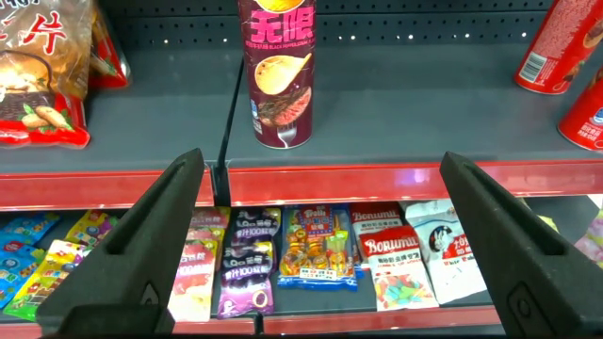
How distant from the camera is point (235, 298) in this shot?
61.3 centimetres

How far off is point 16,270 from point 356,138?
2.698 ft

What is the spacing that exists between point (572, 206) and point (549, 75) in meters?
0.544

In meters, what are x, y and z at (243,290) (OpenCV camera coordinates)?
(-0.113, 0.233, 0.621)

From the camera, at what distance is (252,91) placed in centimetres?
28.8

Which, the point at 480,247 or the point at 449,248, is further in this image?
the point at 449,248

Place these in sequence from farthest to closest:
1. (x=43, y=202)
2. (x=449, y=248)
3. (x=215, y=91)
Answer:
(x=449, y=248), (x=215, y=91), (x=43, y=202)

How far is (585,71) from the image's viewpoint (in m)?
0.451

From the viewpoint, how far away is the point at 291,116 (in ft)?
0.977

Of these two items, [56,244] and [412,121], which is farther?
[56,244]

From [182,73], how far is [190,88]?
1.92 inches

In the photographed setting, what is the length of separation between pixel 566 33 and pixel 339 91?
0.904 feet

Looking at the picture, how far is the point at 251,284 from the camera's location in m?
0.628

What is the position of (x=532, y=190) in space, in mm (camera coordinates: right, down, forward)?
(247, 16, 322)

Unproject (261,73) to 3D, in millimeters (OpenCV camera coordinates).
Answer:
(-33, -89, 269)

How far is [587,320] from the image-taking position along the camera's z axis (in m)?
0.064

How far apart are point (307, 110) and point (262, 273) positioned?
1.452 ft

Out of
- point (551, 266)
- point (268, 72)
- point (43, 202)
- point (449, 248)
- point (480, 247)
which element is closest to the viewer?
point (551, 266)

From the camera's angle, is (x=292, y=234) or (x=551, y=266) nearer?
(x=551, y=266)

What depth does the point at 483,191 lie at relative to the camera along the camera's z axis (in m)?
0.098

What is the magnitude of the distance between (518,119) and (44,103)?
54.2cm

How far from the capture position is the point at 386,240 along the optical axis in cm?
67.2

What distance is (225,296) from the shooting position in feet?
2.024
